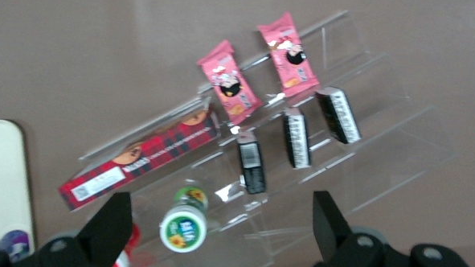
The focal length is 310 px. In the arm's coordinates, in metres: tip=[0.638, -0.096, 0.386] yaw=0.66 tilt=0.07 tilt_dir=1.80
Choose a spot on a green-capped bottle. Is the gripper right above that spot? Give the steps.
Green-capped bottle: at (183, 228)
Spot straight below the gripper: (233, 109)
Error right in the picture ≈ -0.064 m
Error up in the picture ≈ -0.135 m
Picture right, in the arm's axes = (cos(yaw), sin(yaw)) = (cos(0.66), sin(0.66)) = (0.790, 0.613)
Picture up, in the arm's axes = (-sin(yaw), cos(yaw)) = (-0.613, 0.790)
Move = error right × picture right + error up × picture up = -0.064 × (0.790, 0.613) + (-0.135) × (-0.613, 0.790) = (0.032, -0.146) m
Goal = tip + move = (0.638, -0.096) + (0.032, -0.146) = (0.670, -0.242) m
Distance to move = √(0.032² + (-0.146)²) = 0.149 m
Lined up (within 0.02 m)? 0.149 ≥ 0.02, so no
